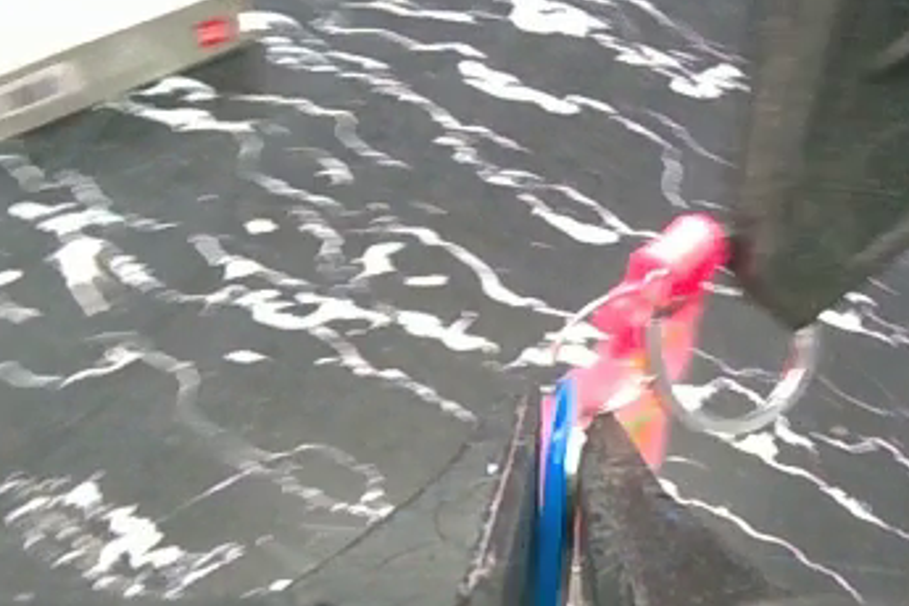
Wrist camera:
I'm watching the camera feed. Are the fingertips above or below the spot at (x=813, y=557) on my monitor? Above
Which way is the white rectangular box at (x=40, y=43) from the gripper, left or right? Left
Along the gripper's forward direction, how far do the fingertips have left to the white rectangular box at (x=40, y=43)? 24.7 cm
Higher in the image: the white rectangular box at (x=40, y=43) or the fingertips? The white rectangular box at (x=40, y=43)
